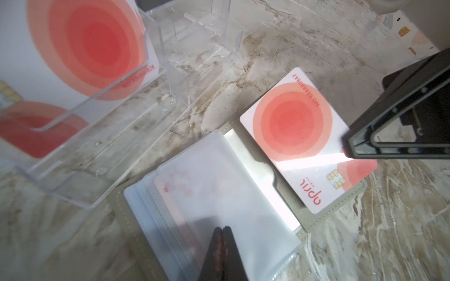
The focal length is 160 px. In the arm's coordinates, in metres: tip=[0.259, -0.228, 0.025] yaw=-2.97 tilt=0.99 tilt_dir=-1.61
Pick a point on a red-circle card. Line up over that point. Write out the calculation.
Red-circle card: at (292, 122)
Going straight down, the gripper lands at: (215, 235)
Offset right in the picture ≈ 0.043 m
Offset up in the picture ≈ 0.067 m
Picture right, in the arm's axes = (cos(yaw), sin(yaw)) = (cos(-2.97), sin(-2.97)) = (-0.985, -0.171)
Picture up, in the arm's axes = (-sin(yaw), cos(yaw)) = (0.171, -0.985)
Move = offset right * picture right + offset up * picture up = 0.043 * (-0.985, -0.171) + 0.067 * (0.171, -0.985) = (-0.031, -0.073) m
New position = tip + move = (0.259, -0.228) + (-0.031, -0.073) = (0.228, -0.301) m
Length of the move = sqrt((-0.031)^2 + (-0.073)^2) = 0.079 m
Already lined up (within 0.02 m)? 0.079 >= 0.02, so no
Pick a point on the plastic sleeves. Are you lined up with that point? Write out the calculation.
Plastic sleeves: at (219, 184)
Going straight down, the gripper lands at: (215, 235)
Offset right in the picture ≈ -0.002 m
Offset up in the picture ≈ 0.029 m
Picture right, in the arm's axes = (cos(yaw), sin(yaw)) = (cos(-2.97), sin(-2.97)) = (-0.985, -0.171)
Picture up, in the arm's axes = (-sin(yaw), cos(yaw)) = (0.171, -0.985)
Move = offset right * picture right + offset up * picture up = -0.002 * (-0.985, -0.171) + 0.029 * (0.171, -0.985) = (0.007, -0.028) m
New position = tip + move = (0.259, -0.228) + (0.007, -0.028) = (0.266, -0.256) m
Length of the move = sqrt(0.007^2 + (-0.028)^2) = 0.029 m
Lined up (within 0.02 m)? 0.029 >= 0.02, so no
